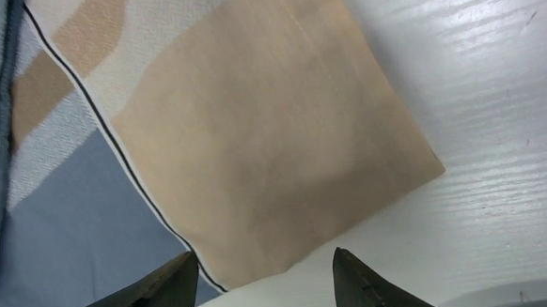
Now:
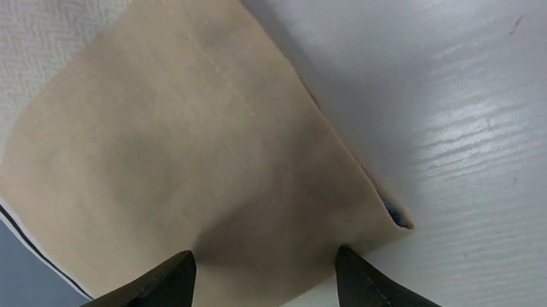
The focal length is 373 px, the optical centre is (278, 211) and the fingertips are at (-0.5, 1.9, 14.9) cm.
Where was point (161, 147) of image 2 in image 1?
[251, 94]
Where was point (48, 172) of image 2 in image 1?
[161, 108]
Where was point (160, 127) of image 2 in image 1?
[253, 77]
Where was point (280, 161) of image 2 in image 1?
[344, 109]
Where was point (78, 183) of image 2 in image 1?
[182, 120]
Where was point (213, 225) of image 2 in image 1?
[282, 164]
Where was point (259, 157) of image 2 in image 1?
[327, 106]
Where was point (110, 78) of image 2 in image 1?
[224, 36]
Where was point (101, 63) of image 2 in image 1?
[220, 24]
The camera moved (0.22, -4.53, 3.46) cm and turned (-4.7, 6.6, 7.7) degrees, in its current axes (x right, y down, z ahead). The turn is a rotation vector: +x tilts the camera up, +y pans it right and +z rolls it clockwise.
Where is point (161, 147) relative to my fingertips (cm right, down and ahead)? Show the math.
In image 1: (251, 94)
Lens distortion: small
Corrected for the turn = (251, 94) rotated by (4.7, -6.6, -7.7) degrees = (187, 65)
Disparity in y = 65 - 147 = -82 px
Pixels from centre = 65 - 211 = -146 px
Depth = (focal length * move down - pixels from centre * move ahead) / disparity = (373 * (-4.53) - (-146) * 3.46) / (-82) = (-1689.69 - (-505.16)) / (-82) = -1184.53 / (-82) = 14.4 cm
Right of the camera = (x - centre x) * depth / focal length = (161 - 278) * 14.4 / 373 = -4.5 cm
Down from the camera = (y - centre y) * depth / focal length = (147 - 211) * 14.4 / 373 = -2.5 cm
Offset = (right, down, depth) - fingertips = (-4.5, -2.5, 14.4) - (-0.5, 1.9, 14.9) = (-4.0, -4.4, -0.5) cm
Is that point where the fingertips would close? no
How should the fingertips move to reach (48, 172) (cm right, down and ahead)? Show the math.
In image 1: (161, 108)
Lens distortion: small
Corrected for the turn = (161, 108) rotated by (4.7, -6.6, -7.7) degrees = (92, 90)
Disparity in y = 90 - 172 = -82 px
Pixels from centre = 90 - 211 = -121 px
Depth = (focal length * move down - pixels from centre * move ahead) / disparity = (373 * (-4.53) - (-121) * 3.46) / (-82) = (-1689.69 - (-418.66)) / (-82) = -1271.03 / (-82) = 15.5 cm
Right of the camera = (x - centre x) * depth / focal length = (48 - 278) * 15.5 / 373 = -9.6 cm
Down from the camera = (y - centre y) * depth / focal length = (172 - 211) * 15.5 / 373 = -1.6 cm
Offset = (right, down, depth) - fingertips = (-9.6, -1.6, 15.5) - (-0.5, 1.9, 14.9) = (-9.1, -3.5, 0.6) cm
Is that point where the fingertips would close? no
